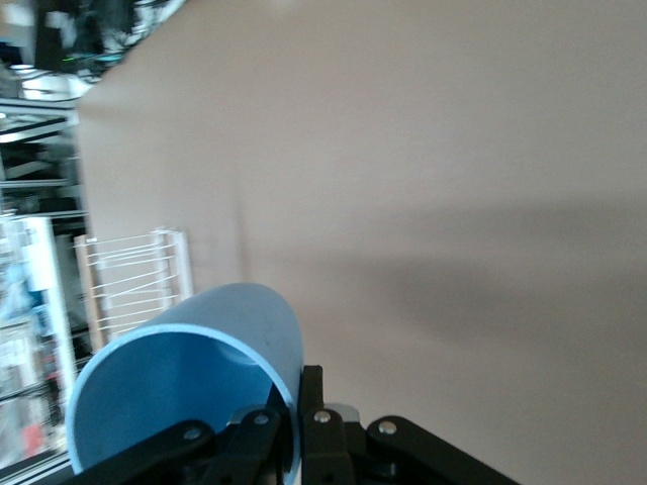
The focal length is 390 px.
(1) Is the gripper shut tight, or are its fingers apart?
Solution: Its fingers look nearly closed, with the wall of the blue cup pinched between them.
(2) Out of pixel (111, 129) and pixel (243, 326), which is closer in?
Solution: pixel (243, 326)
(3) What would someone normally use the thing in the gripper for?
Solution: Holding drinks
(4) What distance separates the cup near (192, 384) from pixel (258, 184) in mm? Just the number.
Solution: 434
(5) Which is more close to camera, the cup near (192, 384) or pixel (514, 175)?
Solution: cup near (192, 384)
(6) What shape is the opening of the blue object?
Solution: Round, like a circle
